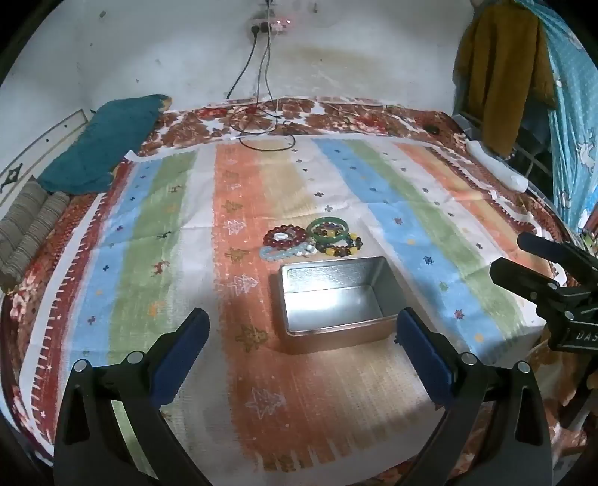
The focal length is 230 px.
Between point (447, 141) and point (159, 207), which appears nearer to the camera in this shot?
point (159, 207)

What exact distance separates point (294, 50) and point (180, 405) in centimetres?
119.9

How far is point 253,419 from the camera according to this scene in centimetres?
19.3

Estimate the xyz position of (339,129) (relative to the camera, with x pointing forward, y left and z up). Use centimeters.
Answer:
(83.3, -14.8, 47.2)

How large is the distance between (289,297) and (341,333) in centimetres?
10.5

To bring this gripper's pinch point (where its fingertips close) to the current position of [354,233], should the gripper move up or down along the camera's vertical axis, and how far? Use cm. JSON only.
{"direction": "up", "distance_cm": 5.9}

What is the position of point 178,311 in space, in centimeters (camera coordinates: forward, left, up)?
(27.8, 17.4, -9.0)

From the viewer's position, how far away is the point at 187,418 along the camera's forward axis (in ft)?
0.59

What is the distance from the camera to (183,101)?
0.80 meters

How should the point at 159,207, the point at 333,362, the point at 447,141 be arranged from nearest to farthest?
the point at 333,362 < the point at 159,207 < the point at 447,141

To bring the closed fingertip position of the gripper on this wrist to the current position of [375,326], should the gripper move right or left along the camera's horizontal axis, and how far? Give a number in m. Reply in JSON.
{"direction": "right", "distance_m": 0.080}

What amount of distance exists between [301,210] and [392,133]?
72.5cm

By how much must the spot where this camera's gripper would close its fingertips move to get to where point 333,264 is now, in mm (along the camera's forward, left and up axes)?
(159, -39, 13)

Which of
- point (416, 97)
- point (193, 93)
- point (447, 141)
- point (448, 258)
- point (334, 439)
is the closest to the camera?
point (334, 439)

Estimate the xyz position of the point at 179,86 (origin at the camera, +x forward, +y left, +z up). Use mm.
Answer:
(741, 560, 728)

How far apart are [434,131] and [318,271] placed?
111.4 cm

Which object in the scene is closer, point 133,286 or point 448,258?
point 133,286

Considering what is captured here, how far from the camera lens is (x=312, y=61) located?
0.80 metres

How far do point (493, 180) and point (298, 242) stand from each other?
97.2 centimetres

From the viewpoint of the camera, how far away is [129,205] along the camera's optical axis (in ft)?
1.44

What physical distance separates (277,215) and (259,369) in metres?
0.29

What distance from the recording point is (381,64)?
0.84 m

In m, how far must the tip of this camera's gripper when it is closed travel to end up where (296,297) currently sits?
0.19

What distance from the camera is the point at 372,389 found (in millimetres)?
225

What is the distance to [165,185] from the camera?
49.5cm

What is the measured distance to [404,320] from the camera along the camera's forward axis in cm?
10.0

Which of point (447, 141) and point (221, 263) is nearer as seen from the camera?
point (221, 263)
